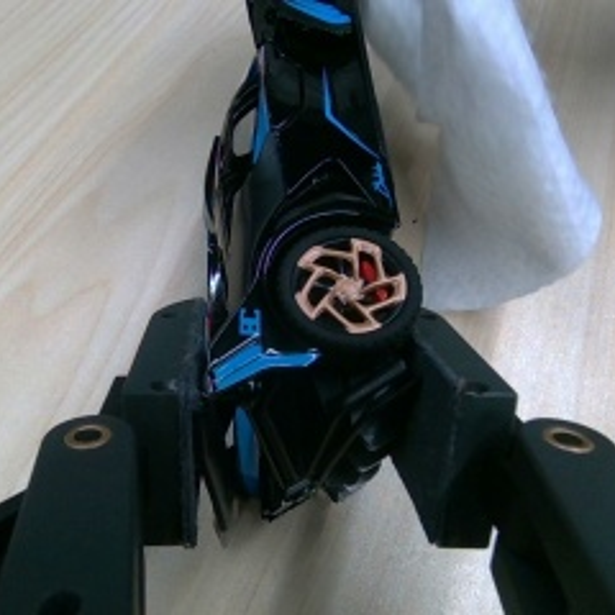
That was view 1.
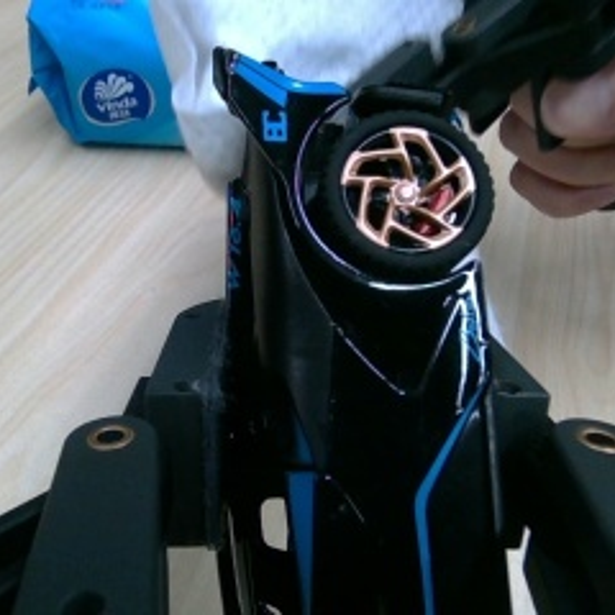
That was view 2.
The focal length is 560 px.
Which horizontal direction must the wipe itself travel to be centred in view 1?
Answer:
left
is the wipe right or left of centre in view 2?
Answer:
left
